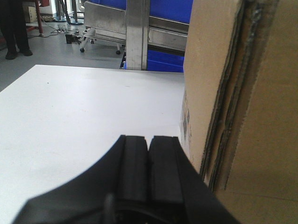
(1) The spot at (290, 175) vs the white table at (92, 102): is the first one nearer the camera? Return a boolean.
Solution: true
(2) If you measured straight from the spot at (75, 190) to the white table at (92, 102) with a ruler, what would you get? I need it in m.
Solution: 0.451 m
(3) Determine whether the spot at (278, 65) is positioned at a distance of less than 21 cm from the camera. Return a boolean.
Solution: true
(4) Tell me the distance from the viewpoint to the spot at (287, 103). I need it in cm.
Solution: 12.5 cm
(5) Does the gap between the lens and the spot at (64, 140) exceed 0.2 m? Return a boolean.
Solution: true
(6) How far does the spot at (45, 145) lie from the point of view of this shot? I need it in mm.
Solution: 368 mm
